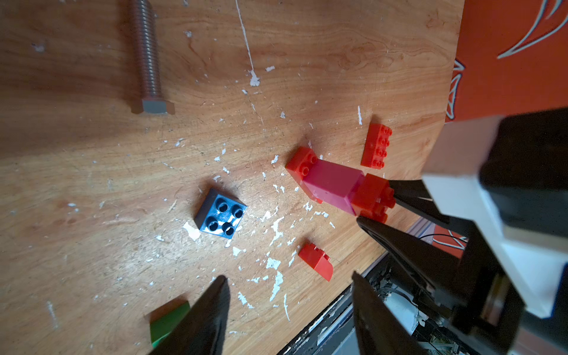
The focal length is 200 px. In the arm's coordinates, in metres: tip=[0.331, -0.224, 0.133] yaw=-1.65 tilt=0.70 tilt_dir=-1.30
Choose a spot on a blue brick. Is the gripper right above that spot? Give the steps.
Blue brick: at (219, 214)
Going straight down, the gripper lands at: (216, 213)
Gap right in the picture ≈ 0.003 m
Gap up in the picture ≈ -0.002 m
Picture right, in the arm's axes = (cos(yaw), sin(yaw)) = (cos(-1.65), sin(-1.65)) = (-0.079, -0.997)
Picture up, in the arm's axes = (-sin(yaw), cos(yaw)) = (0.997, -0.079)
Move = gap right × picture right + gap up × picture up = 0.003 × (-0.079, -0.997) + (-0.002) × (0.997, -0.079) = (-0.002, -0.003) m
New position = tip + move = (0.331, -0.224) + (-0.002, -0.003) = (0.329, -0.227) m
Distance to move = √((-0.002)² + (-0.003)²) = 0.004 m
Lined up (within 0.02 m)? 0.004 < 0.02, so yes
